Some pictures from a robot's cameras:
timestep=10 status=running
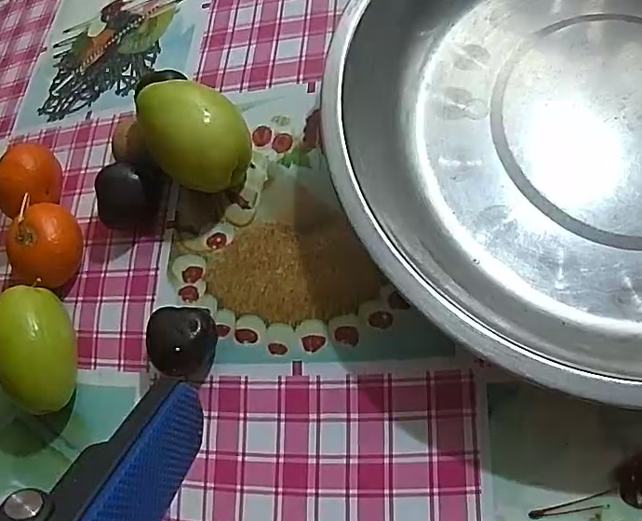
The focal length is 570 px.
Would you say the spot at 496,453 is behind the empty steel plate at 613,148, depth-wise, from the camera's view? No
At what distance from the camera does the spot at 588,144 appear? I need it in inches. About 7.8 inches
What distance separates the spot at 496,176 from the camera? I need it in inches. About 8.0 inches
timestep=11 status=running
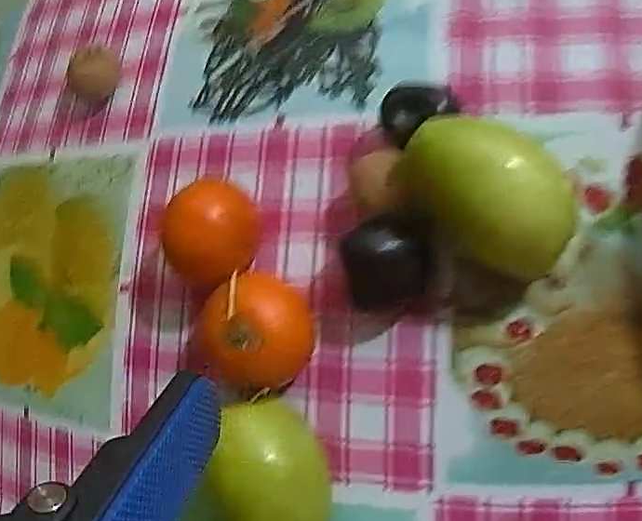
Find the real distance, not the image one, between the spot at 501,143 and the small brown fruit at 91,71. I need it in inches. About 7.1 inches
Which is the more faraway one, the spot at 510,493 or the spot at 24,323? The spot at 24,323
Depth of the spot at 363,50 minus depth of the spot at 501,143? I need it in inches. About 2.4 inches
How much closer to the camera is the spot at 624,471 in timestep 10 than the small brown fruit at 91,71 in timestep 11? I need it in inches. 2.9 inches
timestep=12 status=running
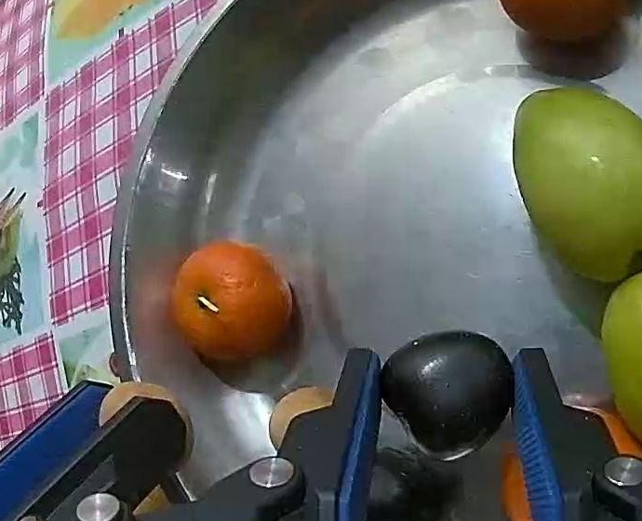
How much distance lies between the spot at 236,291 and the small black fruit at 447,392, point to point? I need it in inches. About 2.8 inches
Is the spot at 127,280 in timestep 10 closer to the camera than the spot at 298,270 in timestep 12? No
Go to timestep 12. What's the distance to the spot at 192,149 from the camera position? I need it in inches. About 7.4 inches
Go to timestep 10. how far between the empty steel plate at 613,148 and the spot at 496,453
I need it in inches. About 4.8 inches
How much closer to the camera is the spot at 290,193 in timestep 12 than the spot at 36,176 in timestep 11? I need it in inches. 2.6 inches
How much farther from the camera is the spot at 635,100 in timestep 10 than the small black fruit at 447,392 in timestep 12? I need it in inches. 3.4 inches
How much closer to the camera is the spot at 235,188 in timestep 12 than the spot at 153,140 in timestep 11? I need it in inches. 1.4 inches
